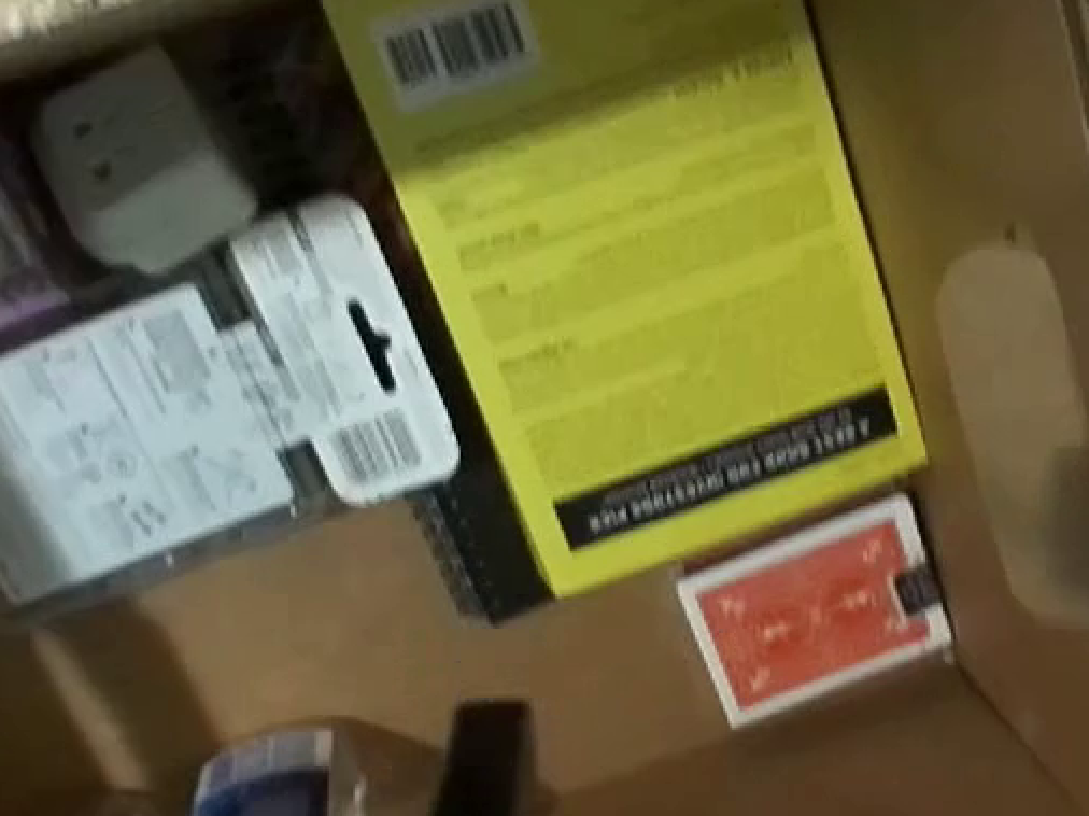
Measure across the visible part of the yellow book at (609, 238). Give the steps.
Physical size ~ 13.8 cm
Endpoints: (436, 298), (843, 157)
Size in the image = sqrt((843 - 436)**2 + (298 - 157)**2) = 431 px
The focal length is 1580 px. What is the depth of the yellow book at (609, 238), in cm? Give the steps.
Depth = focal length * physical size / size in the image = 1580 * 13.8 / 431 = 50.6 cm
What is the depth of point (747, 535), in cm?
57.5
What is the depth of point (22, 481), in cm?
52.3
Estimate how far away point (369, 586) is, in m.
0.579
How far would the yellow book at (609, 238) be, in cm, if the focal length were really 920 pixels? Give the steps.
Depth = focal length * physical size / size in the image = 920 * 13.8 / 431 = 29.5 cm
